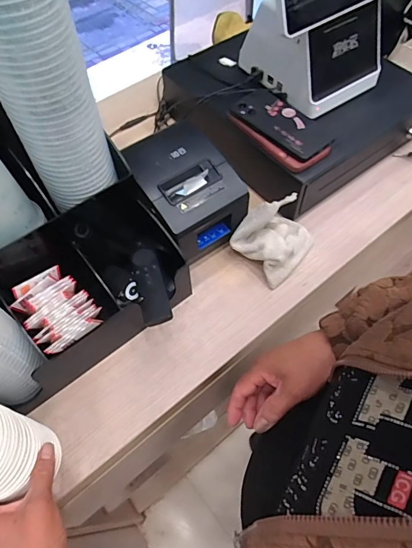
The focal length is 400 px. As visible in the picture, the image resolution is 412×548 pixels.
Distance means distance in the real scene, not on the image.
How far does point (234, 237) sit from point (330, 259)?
157 millimetres

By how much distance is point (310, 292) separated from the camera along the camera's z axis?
590 mm

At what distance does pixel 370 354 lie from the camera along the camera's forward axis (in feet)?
0.899

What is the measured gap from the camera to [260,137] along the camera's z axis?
61.0 cm

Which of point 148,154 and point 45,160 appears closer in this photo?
point 45,160

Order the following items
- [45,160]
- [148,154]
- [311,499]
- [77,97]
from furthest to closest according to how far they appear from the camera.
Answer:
1. [148,154]
2. [45,160]
3. [77,97]
4. [311,499]

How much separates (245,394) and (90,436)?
0.689 ft

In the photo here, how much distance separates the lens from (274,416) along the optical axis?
1.319 feet

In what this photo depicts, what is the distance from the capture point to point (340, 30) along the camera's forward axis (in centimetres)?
57.2

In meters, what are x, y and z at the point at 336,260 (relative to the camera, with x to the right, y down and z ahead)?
(0.203, -0.020, 0.616)

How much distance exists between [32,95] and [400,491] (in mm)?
410

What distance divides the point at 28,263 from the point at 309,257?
0.406m

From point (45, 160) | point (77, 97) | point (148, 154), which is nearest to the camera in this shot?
point (77, 97)

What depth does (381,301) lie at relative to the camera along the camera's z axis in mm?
377

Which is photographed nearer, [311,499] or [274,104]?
[311,499]

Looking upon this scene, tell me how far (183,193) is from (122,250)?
0.143m

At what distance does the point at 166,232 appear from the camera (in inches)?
20.47

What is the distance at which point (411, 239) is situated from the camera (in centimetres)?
121.8

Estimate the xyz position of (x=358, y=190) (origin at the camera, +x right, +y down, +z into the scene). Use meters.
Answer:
(0.264, -0.144, 0.685)

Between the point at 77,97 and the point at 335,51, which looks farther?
the point at 335,51

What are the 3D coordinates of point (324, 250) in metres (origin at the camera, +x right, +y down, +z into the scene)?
(0.189, -0.037, 0.630)

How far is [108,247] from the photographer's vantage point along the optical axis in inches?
23.97

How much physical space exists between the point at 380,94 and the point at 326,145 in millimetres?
177
